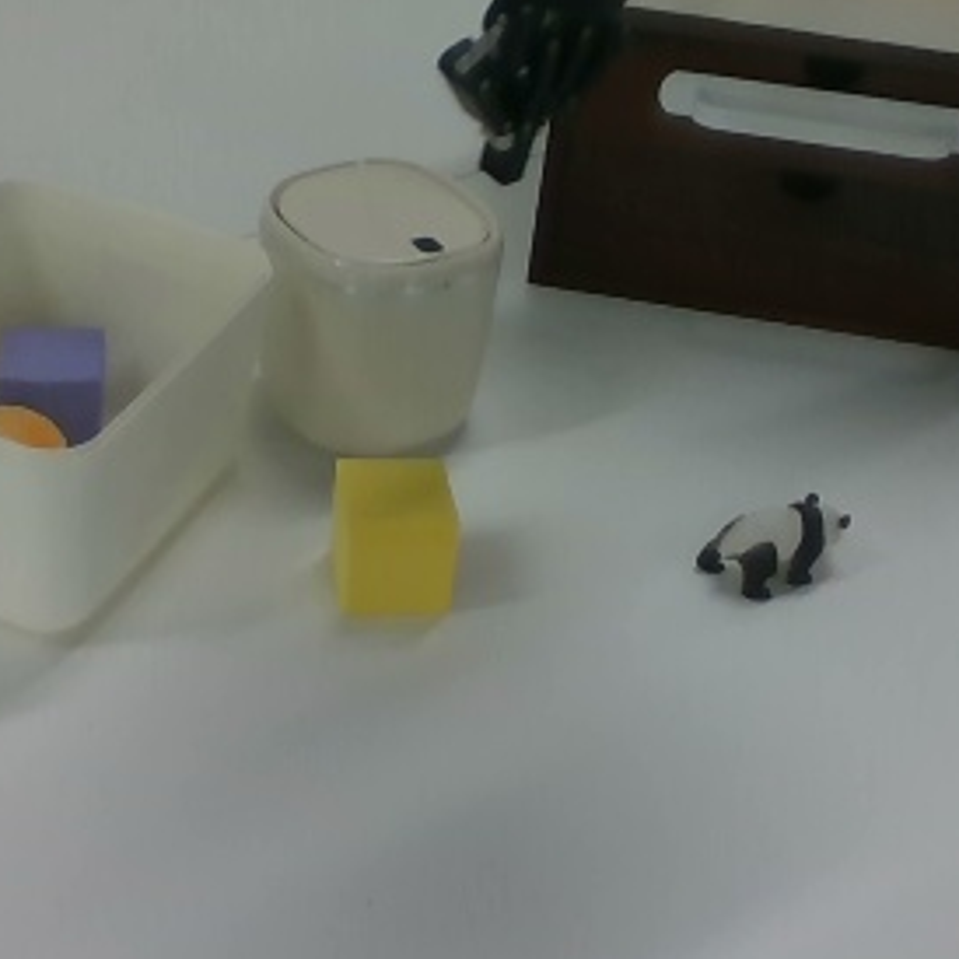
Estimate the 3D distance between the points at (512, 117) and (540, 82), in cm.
3.0
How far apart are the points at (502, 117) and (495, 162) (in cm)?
4.4
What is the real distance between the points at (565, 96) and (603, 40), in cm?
3.5
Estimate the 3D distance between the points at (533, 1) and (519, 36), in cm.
2.3
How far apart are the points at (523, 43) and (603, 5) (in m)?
0.046
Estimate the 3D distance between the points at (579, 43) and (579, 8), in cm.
4.9
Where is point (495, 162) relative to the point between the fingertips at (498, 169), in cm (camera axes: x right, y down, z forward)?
-0.3, -0.2, -2.1
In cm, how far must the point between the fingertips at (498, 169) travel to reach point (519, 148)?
2.8
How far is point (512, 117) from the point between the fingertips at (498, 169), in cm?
5.0
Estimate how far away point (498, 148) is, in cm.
112.2
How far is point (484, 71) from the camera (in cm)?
105.0
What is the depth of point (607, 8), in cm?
104.0
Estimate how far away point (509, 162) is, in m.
1.131
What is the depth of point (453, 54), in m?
1.056
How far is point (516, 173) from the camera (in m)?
1.142
